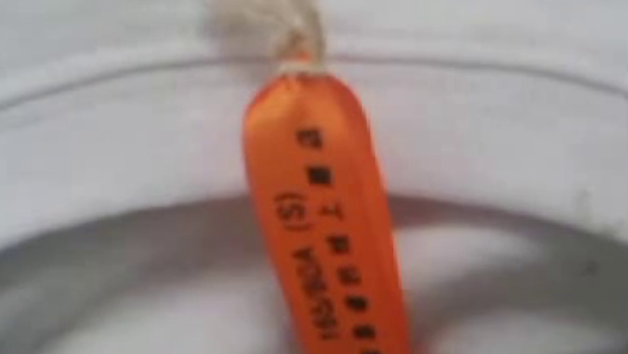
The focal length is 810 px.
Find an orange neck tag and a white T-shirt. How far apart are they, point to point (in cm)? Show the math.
Orange neck tag: pixel (314, 181), depth: about 9.9 cm
White T-shirt: pixel (602, 63), depth: about 10.1 cm
Offset across the image: about 3.8 cm
Depth offset = 10.1 - 9.9 = 0.2 cm
Straight-line distance = sqrt(offset across the image^2 + depth offset^2) = sqrt(3.8^2 + 0.2^2) = 3.8 cm
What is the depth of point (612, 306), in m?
0.114
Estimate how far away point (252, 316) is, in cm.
11.7
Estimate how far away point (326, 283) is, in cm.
10.6
